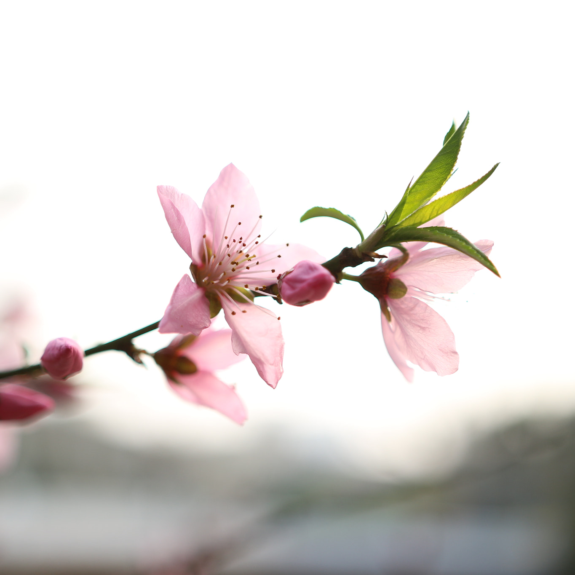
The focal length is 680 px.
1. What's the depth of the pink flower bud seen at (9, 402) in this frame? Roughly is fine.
Roughly 0.13 meters from the viewpoint.
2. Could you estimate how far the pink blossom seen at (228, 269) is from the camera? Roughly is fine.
0.13 meters.
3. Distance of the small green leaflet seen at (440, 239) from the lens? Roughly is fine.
It's about 0.10 meters away.
